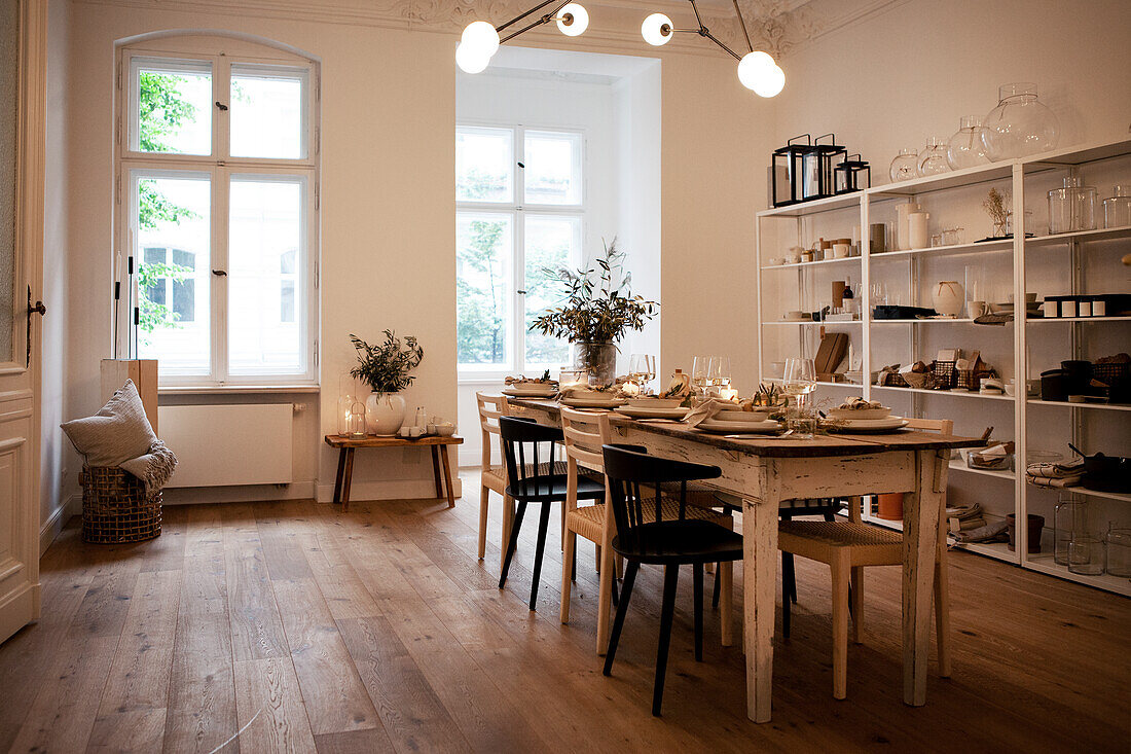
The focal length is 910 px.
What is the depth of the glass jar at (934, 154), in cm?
523.0
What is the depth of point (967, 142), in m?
4.965
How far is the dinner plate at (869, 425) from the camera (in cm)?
285.0
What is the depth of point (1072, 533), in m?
4.484
